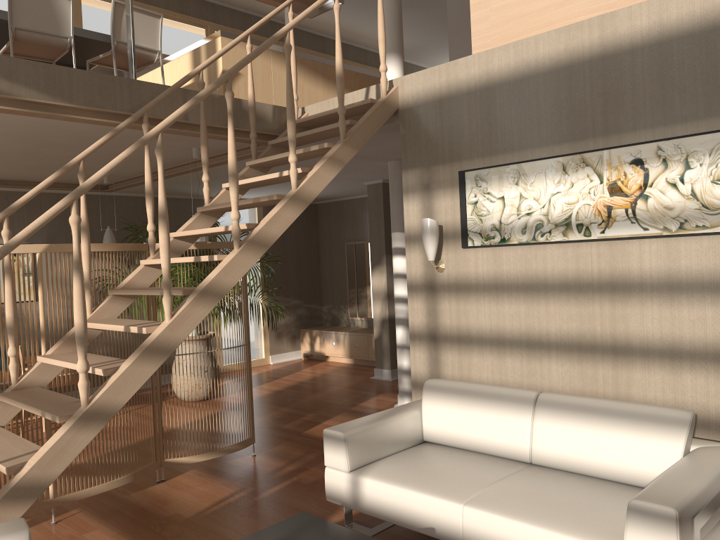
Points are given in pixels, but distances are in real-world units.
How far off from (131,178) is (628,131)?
17.3 feet

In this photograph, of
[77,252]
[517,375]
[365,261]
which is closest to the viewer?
[77,252]

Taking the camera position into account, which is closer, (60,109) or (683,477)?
(683,477)

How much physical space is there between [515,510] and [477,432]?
77 centimetres

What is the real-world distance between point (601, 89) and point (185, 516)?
3363 millimetres

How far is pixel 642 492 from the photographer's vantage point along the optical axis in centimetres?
226

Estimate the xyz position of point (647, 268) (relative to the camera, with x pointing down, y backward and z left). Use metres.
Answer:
(-0.01, -3.20, -1.47)

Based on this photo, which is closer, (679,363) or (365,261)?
(679,363)

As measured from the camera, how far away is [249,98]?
4.55 metres

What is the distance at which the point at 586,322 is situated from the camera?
343cm

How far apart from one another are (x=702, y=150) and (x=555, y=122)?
79 centimetres

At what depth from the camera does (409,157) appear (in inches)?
167

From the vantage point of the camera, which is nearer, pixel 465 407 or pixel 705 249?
pixel 705 249

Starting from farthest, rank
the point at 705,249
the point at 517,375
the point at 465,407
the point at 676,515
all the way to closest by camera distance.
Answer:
the point at 517,375 > the point at 465,407 > the point at 705,249 > the point at 676,515

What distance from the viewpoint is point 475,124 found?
12.7ft

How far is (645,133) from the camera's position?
10.4 ft

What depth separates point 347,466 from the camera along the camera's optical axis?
320 cm

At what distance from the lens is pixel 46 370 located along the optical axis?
11.4 feet

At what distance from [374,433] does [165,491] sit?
1651 mm

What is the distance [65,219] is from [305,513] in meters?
5.48

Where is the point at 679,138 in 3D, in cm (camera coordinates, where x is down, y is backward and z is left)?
(-64, -305, -156)

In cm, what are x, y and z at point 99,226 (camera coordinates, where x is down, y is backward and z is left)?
(-52, -736, 307)

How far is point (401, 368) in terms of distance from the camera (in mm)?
6050
